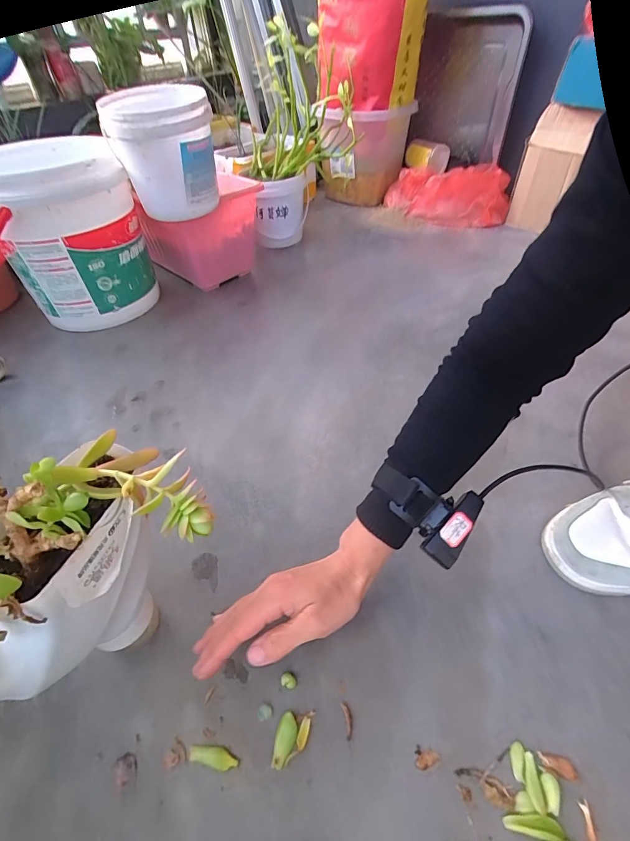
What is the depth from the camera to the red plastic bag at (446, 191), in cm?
101.6
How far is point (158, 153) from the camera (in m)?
0.552
